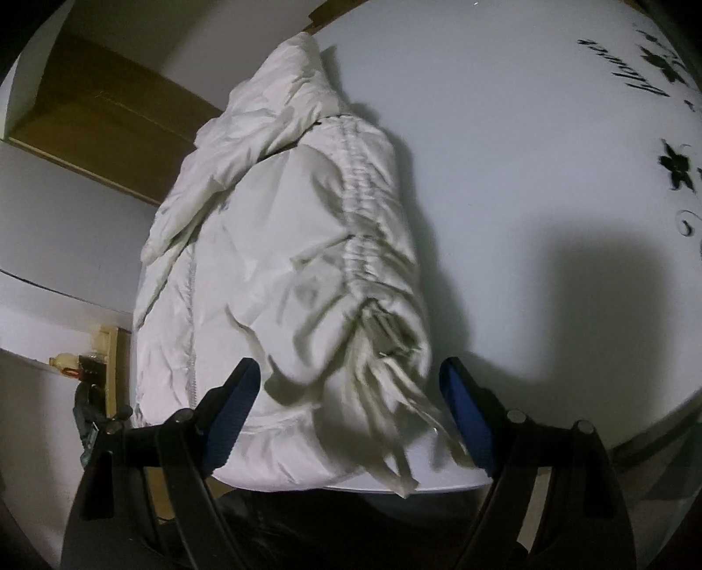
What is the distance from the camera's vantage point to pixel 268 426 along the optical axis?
127 millimetres

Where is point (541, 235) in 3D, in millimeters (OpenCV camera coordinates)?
(90, -28, 103)

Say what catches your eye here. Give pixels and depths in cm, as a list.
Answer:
- drawstrings (388,381): 10.7 cm

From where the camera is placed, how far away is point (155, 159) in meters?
0.974

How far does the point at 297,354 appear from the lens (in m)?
0.124

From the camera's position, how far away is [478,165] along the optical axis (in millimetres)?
130

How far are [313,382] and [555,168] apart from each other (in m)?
0.164

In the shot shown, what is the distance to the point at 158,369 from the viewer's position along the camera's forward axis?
11.53 inches

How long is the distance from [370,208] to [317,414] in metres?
0.104

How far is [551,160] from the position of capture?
0.101 m

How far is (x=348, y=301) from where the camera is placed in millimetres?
119

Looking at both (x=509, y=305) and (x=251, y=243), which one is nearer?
(x=509, y=305)

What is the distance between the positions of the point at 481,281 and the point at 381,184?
0.246 ft

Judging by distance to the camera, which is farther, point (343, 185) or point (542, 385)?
point (343, 185)

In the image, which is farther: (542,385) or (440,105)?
(440,105)

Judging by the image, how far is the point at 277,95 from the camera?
0.246m

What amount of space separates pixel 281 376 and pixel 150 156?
1.444 meters

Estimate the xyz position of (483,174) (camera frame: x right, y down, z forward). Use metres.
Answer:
(0.074, -0.066, 0.127)
